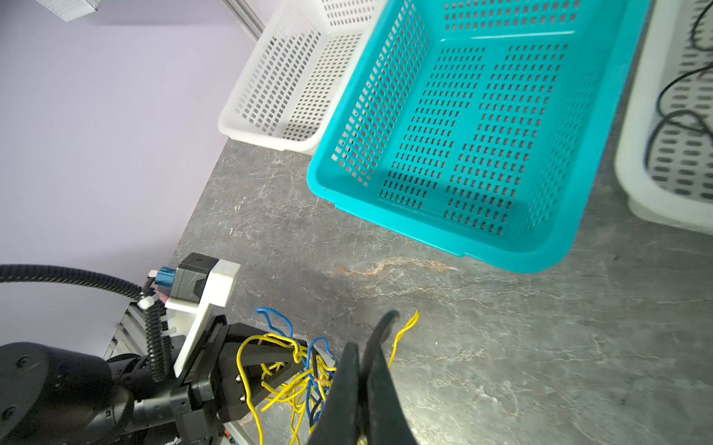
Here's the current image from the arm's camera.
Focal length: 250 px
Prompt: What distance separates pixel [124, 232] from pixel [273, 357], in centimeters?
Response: roughly 52.3 cm

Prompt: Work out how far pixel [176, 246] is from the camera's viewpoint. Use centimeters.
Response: roughly 57.8 cm

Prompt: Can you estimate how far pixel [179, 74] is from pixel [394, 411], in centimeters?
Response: roughly 74.6 cm

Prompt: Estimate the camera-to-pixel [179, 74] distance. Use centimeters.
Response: roughly 57.1 cm

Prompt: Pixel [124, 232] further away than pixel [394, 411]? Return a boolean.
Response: true

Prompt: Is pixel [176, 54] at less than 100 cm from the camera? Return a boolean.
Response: true

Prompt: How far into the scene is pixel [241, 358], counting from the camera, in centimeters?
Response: roughly 23.0 cm

